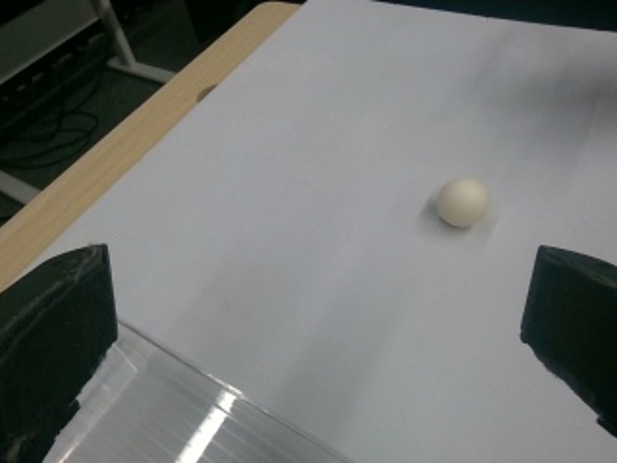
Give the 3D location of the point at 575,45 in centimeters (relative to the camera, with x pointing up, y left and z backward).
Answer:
(21.6, -30.9, -50.4)

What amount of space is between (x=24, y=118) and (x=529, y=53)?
78.43 inches

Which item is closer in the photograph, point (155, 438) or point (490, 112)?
point (155, 438)

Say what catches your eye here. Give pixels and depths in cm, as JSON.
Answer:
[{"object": "ball", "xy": [463, 203], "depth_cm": 33.5}, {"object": "tray wall", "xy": [184, 413], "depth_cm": 28.6}]

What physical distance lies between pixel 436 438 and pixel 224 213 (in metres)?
0.254

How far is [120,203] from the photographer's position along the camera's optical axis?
0.416 metres

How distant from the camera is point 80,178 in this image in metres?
0.476

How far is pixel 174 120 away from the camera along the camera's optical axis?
1.718 feet

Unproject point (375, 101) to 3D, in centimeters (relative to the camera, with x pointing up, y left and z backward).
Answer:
(14.7, -7.4, -47.8)

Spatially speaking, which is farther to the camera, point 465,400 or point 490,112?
point 490,112

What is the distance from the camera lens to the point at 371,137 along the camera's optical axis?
442 millimetres

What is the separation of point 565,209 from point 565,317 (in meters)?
0.341

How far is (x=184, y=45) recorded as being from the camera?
202.0 cm

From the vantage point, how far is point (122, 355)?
1.035 ft

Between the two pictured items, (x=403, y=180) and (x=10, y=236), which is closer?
(x=403, y=180)

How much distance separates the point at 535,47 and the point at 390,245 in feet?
1.108

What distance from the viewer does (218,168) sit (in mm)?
433

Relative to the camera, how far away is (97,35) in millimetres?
2135
